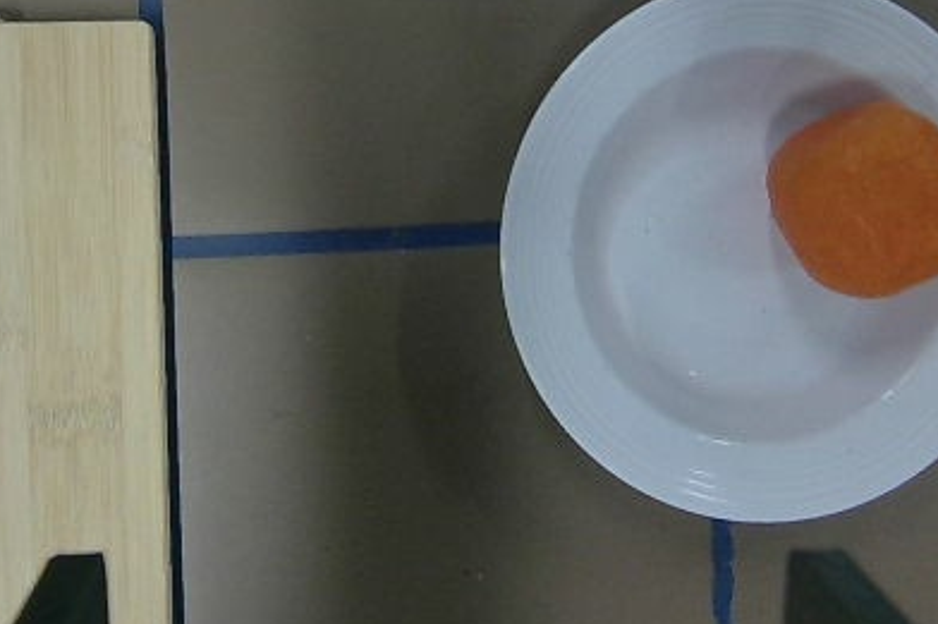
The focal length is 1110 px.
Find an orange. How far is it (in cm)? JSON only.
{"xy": [867, 185], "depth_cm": 41.7}
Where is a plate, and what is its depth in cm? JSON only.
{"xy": [745, 393], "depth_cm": 47.4}
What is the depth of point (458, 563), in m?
0.48
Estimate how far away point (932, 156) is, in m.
0.42
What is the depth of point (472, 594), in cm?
48.3
